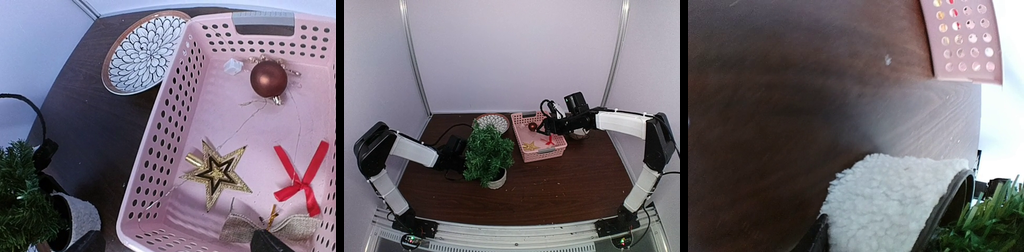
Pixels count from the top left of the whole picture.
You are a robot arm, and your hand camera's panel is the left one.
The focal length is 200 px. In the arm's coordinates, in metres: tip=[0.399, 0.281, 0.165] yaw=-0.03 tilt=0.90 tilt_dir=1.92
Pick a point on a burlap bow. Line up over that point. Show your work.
Burlap bow: pixel (276, 226)
Where the gripper would land: (229, 227)
Gap right in the picture ≈ 0.055 m
Gap up in the picture ≈ -0.005 m
Picture right, in the arm's axes = (cos(yaw), sin(yaw)) = (cos(-0.03), sin(-0.03)) = (1.000, -0.030)
Picture up, in the arm's axes = (-sin(yaw), cos(yaw)) = (0.030, 1.000)
Move = gap right * picture right + gap up * picture up = 0.055 * (1.000, -0.030) + (-0.005) * (0.030, 1.000) = (0.055, -0.007) m
Goal = tip + move = (0.399, 0.281) + (0.055, -0.007) = (0.454, 0.274) m
Length of the move = sqrt(0.055^2 + (-0.007)^2) = 0.055 m
Lined up before moving (within 0.02 m)? 0.055 >= 0.02, so no
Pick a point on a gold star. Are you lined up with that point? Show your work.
Gold star: pixel (216, 173)
Where the gripper would land: (229, 227)
Gap right in the picture ≈ -0.013 m
Gap up in the picture ≈ 0.069 m
Picture right, in the arm's axes = (cos(yaw), sin(yaw)) = (cos(-0.03), sin(-0.03)) = (1.000, -0.030)
Picture up, in the arm's axes = (-sin(yaw), cos(yaw)) = (0.030, 1.000)
Move = gap right * picture right + gap up * picture up = -0.013 * (1.000, -0.030) + 0.069 * (0.030, 1.000) = (-0.011, 0.069) m
Goal = tip + move = (0.399, 0.281) + (-0.011, 0.069) = (0.388, 0.350) m
Length of the move = sqrt((-0.011)^2 + 0.069^2) = 0.070 m
Lined up (within 0.02 m)? 0.070 >= 0.02, so no
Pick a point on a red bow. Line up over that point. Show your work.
Red bow: pixel (302, 186)
Where the gripper would land: (229, 227)
Gap right in the picture ≈ 0.089 m
Gap up in the picture ≈ 0.036 m
Picture right, in the arm's axes = (cos(yaw), sin(yaw)) = (cos(-0.03), sin(-0.03)) = (1.000, -0.030)
Picture up, in the arm's axes = (-sin(yaw), cos(yaw)) = (0.030, 1.000)
Move = gap right * picture right + gap up * picture up = 0.089 * (1.000, -0.030) + 0.036 * (0.030, 1.000) = (0.090, 0.033) m
Goal = tip + move = (0.399, 0.281) + (0.090, 0.033) = (0.489, 0.314) m
Length of the move = sqrt(0.090^2 + 0.033^2) = 0.096 m
Lined up before moving (within 0.02 m)? 0.096 >= 0.02, so no
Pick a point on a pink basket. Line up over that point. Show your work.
Pink basket: pixel (166, 134)
Where the gripper would land: (229, 227)
Gap right in the picture ≈ -0.057 m
Gap up in the picture ≈ 0.112 m
Picture right, in the arm's axes = (cos(yaw), sin(yaw)) = (cos(-0.03), sin(-0.03)) = (1.000, -0.030)
Picture up, in the arm's axes = (-sin(yaw), cos(yaw)) = (0.030, 1.000)
Move = gap right * picture right + gap up * picture up = -0.057 * (1.000, -0.030) + 0.112 * (0.030, 1.000) = (-0.054, 0.114) m
Goal = tip + move = (0.399, 0.281) + (-0.054, 0.114) = (0.345, 0.395) m
Length of the move = sqrt((-0.054)^2 + 0.114^2) = 0.126 m
Lined up before moving (within 0.02 m)? 0.126 >= 0.02, so no
